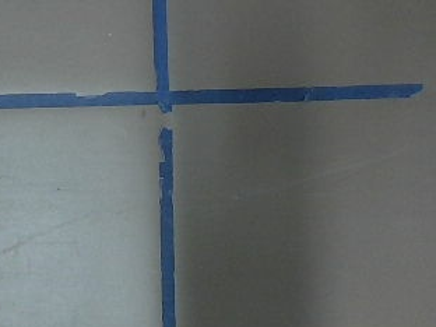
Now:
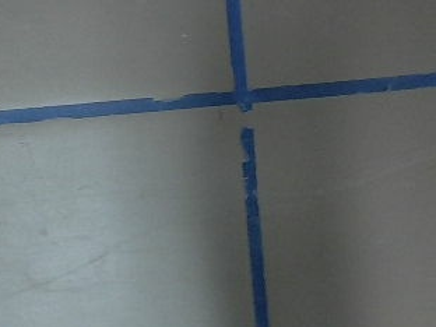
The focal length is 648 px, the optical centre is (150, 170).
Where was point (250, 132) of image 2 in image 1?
[169, 132]
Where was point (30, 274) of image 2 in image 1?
out of view
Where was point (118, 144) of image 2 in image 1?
[38, 137]
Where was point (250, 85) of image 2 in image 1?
[172, 87]
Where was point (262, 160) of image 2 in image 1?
[178, 161]
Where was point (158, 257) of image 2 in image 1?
[71, 251]
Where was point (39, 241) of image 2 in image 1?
out of view
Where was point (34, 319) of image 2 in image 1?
out of view
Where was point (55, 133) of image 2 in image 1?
out of view
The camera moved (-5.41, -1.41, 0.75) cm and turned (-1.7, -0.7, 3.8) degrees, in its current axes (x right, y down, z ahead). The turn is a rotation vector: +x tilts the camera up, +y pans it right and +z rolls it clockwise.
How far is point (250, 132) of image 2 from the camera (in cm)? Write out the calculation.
Same point in image 1: (169, 132)
Lens distortion: small
Without the rotation = (169, 132) rotated by (1.7, 0.7, -3.8) degrees = (174, 111)
Shift in x = 174 - 250 = -76 px
Pixels from centre = 174 - 150 = 24 px
Depth = (focal length × move right - pixels from centre × move ahead) / shift = (648 × (-5.41) - 24 × 0.75) / (-76) = (-3505.68 - 18) / (-76) = -3523.68 / (-76) = 46.4 cm
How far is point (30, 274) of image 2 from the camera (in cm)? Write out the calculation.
Same point in image 1: out of view, so can't triangulate
Estimated depth ≈ 47.7 cm
